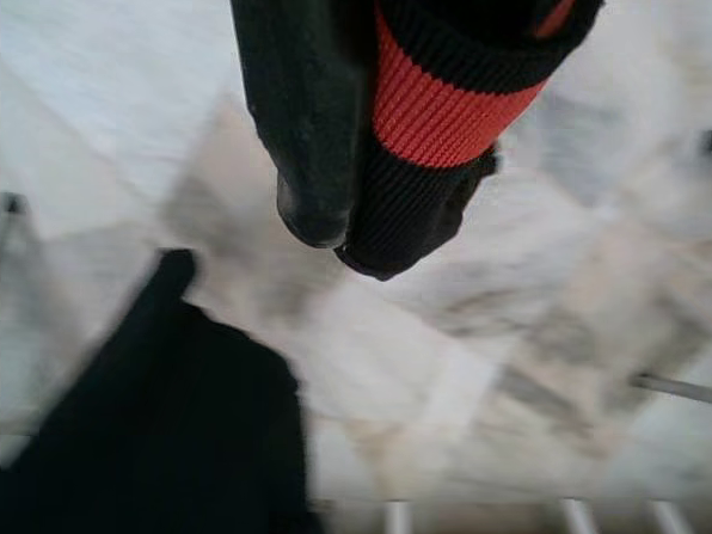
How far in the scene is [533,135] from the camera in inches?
27.43

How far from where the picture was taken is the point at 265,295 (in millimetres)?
812

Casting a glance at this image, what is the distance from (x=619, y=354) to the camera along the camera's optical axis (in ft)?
2.846

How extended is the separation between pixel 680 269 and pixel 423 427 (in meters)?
0.538

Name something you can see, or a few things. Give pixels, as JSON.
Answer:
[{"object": "red ribbed band", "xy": [441, 108]}, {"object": "black garment", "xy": [166, 443]}]

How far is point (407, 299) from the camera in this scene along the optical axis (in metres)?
0.815

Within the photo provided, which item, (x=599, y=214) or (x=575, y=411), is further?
(x=575, y=411)

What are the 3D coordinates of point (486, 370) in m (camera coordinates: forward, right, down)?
(0.887, 0.241, 0.193)

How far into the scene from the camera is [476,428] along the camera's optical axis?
962mm

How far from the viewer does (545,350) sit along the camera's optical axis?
2.835ft

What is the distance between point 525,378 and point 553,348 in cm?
8.0

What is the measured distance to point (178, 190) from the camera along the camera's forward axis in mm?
733

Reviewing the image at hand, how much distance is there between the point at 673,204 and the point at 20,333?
1.131 m

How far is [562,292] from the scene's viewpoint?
0.813 meters

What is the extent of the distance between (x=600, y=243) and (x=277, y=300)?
53.9cm

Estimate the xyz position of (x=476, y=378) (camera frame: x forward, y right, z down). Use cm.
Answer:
(89.6, 22.3, 20.8)

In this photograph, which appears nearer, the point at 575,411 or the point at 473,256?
the point at 473,256
